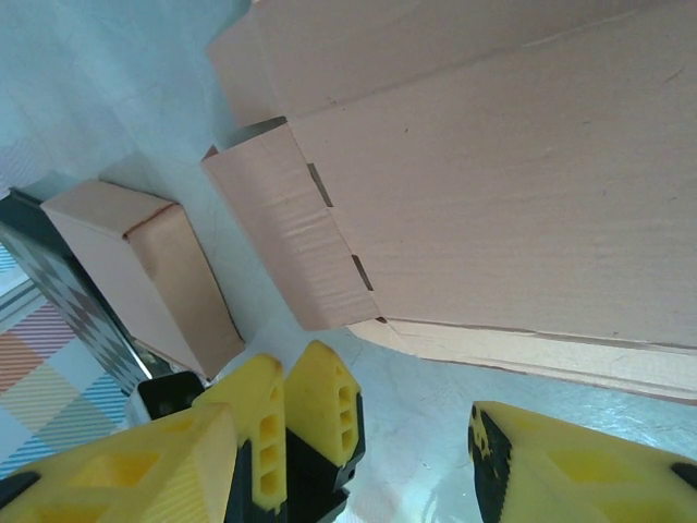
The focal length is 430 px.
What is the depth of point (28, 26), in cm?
24.6
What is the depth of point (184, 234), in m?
0.287
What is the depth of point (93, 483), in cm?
6.7
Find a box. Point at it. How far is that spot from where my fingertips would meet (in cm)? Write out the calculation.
Where the fingertips would meet: at (350, 424), depth ≈ 9.3 cm
Box: at (132, 239), depth ≈ 25.8 cm
Ahead = object depth - fingertip depth = 25.8 - 9.3 = 16.5 cm
Right of the fingertips ≈ -12.9 cm
Down from the fingertips ≈ -5.0 cm
Straight-line distance = sqrt(ahead^2 + right^2 + down^2) = sqrt(16.5^2 + (-12.9)^2 + (-5.0)^2) = 21.5 cm
